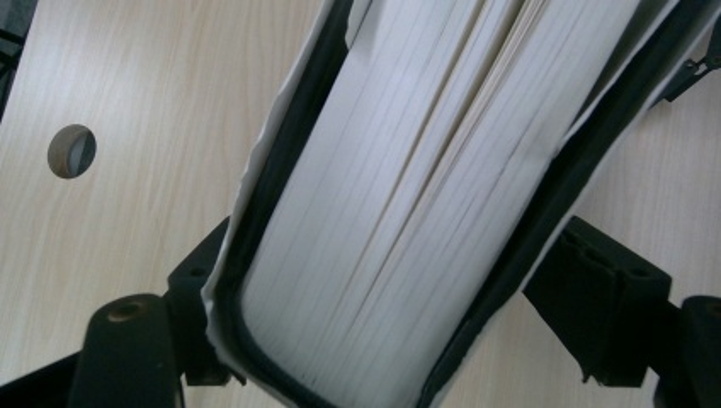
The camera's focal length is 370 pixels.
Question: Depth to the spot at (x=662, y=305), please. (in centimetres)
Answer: It's roughly 6.9 centimetres from the lens.

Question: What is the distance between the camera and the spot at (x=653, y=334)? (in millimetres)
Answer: Maybe 70 millimetres.

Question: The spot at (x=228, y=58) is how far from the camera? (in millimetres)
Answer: Approximately 311 millimetres.

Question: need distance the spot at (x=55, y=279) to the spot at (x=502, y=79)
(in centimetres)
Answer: About 38.1 centimetres.

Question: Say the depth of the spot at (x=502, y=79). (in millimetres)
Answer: Approximately 67 millimetres.

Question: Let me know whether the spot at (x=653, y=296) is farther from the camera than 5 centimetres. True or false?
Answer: True

